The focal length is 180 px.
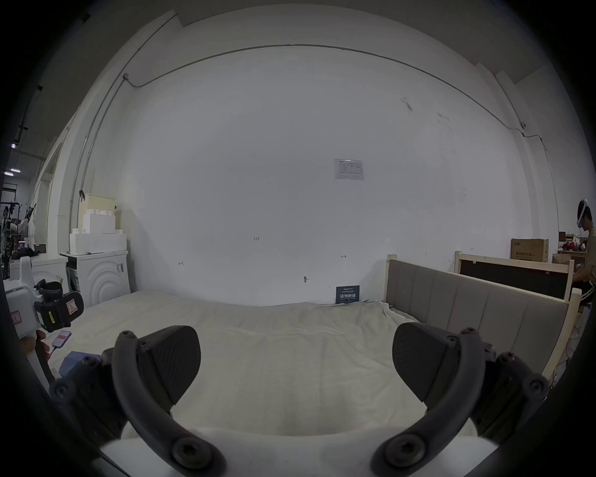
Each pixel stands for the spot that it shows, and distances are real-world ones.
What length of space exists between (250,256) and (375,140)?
52.42 inches

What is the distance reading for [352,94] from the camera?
1191 millimetres

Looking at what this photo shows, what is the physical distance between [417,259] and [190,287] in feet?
5.95

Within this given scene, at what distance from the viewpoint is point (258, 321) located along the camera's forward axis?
88.2 cm

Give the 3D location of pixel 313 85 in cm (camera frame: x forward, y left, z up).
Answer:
(118.3, -13.4, 137.8)

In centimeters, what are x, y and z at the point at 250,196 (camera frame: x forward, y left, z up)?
(118.9, 33.4, 29.9)

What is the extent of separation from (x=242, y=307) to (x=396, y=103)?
7.253 ft

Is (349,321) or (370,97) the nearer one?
(349,321)

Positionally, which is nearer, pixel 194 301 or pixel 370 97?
pixel 194 301

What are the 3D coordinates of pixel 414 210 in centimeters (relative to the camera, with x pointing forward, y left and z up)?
(120.9, -93.1, 22.9)

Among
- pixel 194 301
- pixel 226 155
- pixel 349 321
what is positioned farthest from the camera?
pixel 226 155

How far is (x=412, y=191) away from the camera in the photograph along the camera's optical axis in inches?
47.55

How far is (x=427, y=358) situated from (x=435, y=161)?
1840 millimetres

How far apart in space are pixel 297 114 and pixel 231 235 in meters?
1.07

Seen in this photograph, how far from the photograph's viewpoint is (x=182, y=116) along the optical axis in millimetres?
1157

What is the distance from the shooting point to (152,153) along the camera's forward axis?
3.818 ft

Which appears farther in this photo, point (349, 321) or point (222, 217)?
point (222, 217)

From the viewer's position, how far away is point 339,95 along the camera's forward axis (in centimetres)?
118.9

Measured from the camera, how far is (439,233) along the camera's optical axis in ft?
3.97

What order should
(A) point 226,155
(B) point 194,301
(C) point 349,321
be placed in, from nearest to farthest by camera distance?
(C) point 349,321, (B) point 194,301, (A) point 226,155

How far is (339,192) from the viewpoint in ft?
3.95

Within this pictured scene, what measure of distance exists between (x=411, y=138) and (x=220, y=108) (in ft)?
5.62

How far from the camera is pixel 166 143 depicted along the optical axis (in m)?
1.16
